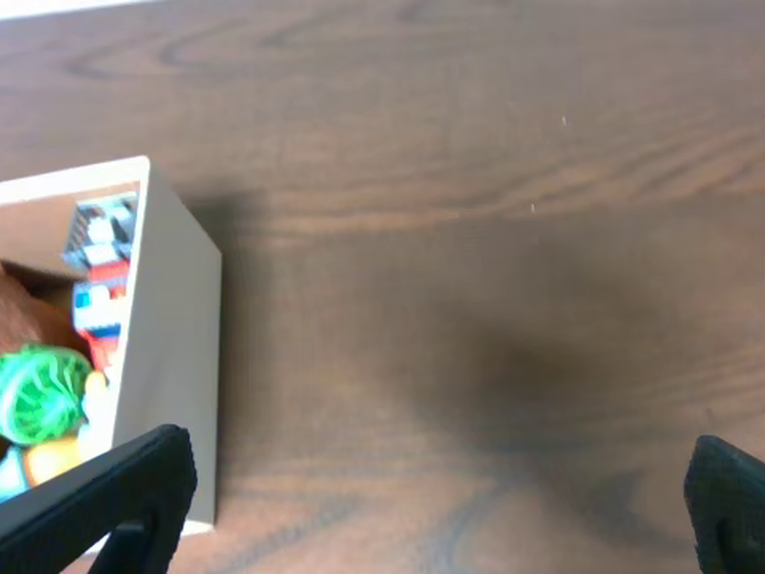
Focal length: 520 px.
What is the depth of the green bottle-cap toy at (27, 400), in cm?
26.0
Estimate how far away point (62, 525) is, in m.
0.065
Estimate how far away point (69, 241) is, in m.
0.287
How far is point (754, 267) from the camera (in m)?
0.337
